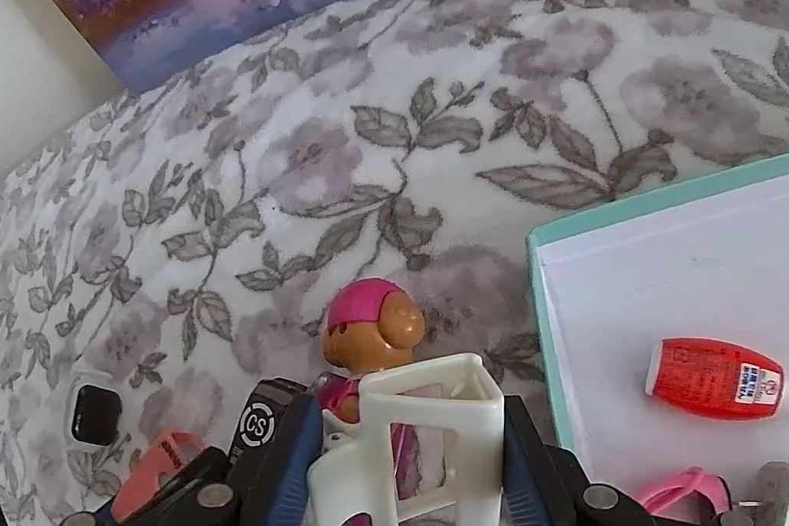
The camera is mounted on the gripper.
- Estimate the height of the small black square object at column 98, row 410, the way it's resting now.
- 2.7 cm
